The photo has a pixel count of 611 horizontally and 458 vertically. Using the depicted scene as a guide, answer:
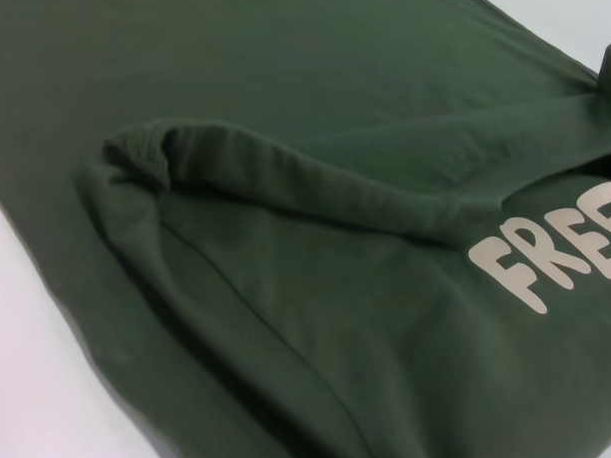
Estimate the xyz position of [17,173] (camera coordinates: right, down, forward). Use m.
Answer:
(-0.121, -0.023, 0.257)

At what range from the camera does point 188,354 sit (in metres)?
0.22

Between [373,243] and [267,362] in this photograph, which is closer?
[267,362]

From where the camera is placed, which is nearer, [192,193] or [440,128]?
[192,193]

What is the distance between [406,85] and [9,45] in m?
0.26

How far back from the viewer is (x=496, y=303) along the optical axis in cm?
29.7

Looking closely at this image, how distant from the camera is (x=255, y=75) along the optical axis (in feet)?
1.24

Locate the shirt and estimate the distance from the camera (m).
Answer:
(283,88), 0.377 m

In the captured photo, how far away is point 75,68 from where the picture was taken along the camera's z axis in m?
0.32

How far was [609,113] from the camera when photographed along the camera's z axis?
1.647 ft

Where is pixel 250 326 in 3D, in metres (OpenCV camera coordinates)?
(-0.021, 0.038, 0.236)

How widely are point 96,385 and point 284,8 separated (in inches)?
13.33

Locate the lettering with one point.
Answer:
[557,262]

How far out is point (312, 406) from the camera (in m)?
0.22

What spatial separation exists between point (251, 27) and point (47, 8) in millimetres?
131

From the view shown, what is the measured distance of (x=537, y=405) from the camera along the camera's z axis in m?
0.26

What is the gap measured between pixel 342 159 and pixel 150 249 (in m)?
0.14

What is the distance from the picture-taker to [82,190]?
10.31 inches

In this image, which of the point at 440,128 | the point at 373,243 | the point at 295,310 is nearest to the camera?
the point at 295,310
